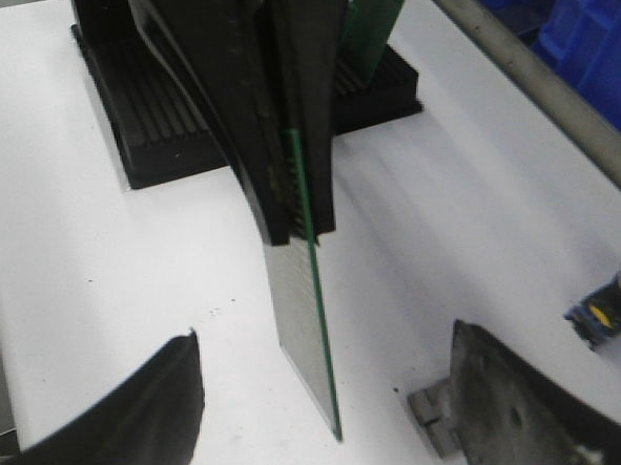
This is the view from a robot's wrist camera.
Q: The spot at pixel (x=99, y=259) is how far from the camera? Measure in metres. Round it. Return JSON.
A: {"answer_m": 0.36}
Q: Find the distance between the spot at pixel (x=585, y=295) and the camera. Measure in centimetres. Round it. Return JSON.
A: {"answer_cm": 39}
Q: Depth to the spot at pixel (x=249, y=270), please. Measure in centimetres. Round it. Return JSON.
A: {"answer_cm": 37}
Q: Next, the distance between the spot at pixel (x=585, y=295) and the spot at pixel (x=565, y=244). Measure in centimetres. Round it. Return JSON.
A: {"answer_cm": 5}
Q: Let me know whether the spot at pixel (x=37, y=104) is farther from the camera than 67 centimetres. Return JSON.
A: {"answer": false}
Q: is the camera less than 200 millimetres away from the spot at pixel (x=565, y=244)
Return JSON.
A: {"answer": false}
